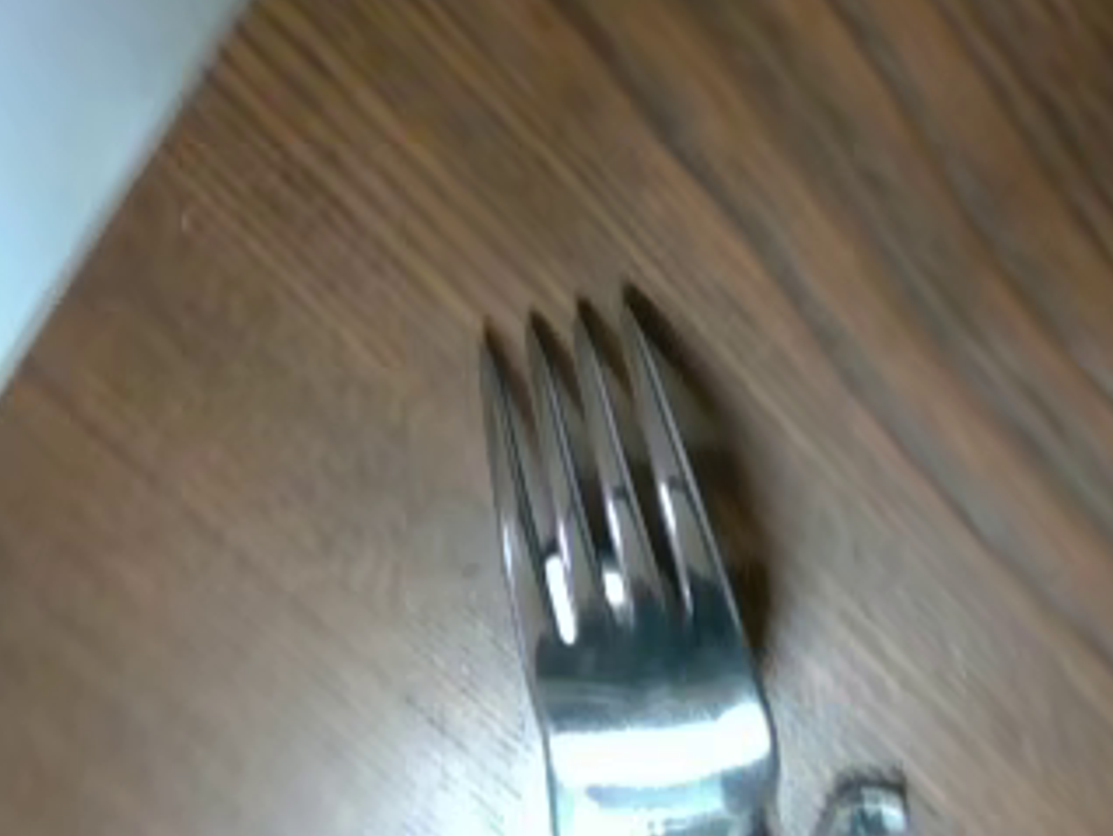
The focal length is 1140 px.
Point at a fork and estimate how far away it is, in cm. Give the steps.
Pixel: (624, 613)
Opposite edges: (552, 776), (767, 727)
Apparent size = sqrt((767 - 552)^2 + (776 - 727)^2) = 221 px
Physical size: about 2.8 cm
Depth = focal length * physical size / apparent size = 1140 * 2.8 / 221 = 14.4 cm
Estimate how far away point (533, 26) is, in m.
0.12
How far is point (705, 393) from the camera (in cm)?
13.2
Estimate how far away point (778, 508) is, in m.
0.14
